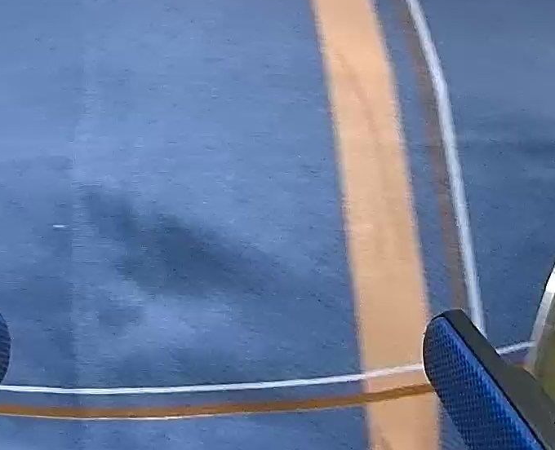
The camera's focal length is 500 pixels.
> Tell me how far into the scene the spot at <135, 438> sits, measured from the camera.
14.5cm or so.
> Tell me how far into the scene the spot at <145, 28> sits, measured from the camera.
18.1cm or so.
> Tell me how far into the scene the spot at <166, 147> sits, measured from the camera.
16.9cm or so.
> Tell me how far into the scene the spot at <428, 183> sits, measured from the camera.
17.7cm or so.
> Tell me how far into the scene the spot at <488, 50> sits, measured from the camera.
19.9cm or so.
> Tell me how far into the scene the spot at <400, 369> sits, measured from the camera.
16.0cm or so.
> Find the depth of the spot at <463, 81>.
Depth: 19.2cm.
